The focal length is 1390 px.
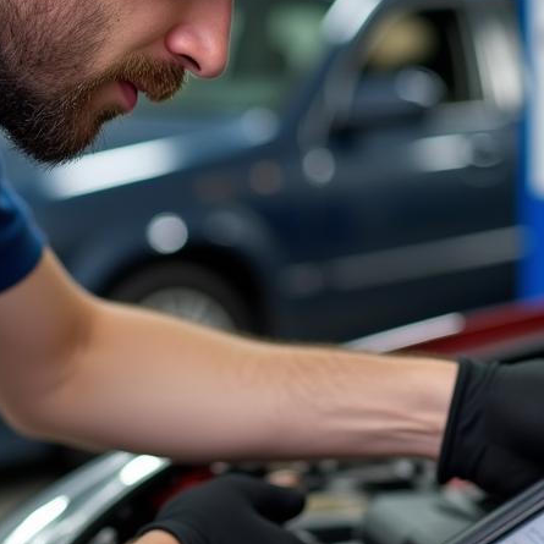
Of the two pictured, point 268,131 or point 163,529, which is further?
point 268,131

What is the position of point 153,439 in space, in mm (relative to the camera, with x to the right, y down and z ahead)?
(-123, 174, 1451)

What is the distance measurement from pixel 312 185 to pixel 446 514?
2931 mm

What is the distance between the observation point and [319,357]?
1.44 meters

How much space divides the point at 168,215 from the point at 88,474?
98.0 inches

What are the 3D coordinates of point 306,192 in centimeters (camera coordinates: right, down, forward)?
(10, -24, 425)

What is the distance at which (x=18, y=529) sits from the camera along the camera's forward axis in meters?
1.43

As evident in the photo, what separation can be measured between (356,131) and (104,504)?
302 cm

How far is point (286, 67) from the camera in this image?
446 centimetres

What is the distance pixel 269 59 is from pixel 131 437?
10.3 ft

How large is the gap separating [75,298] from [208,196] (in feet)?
8.56

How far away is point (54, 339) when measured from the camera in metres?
1.45

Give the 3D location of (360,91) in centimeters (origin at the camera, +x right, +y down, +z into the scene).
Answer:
(28, -57, 438)

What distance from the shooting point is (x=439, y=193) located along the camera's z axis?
14.7 feet

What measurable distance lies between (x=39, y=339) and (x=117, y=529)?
215mm

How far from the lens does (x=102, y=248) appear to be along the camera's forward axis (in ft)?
12.6

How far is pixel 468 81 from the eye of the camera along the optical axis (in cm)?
468

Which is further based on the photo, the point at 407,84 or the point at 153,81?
the point at 407,84

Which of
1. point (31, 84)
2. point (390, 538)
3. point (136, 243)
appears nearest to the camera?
point (31, 84)

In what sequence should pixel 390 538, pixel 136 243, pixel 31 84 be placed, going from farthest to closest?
pixel 136 243 > pixel 390 538 > pixel 31 84

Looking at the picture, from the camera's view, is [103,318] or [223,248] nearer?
[103,318]

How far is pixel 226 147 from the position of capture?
4.14 meters

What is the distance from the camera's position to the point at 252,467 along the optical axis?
161 centimetres
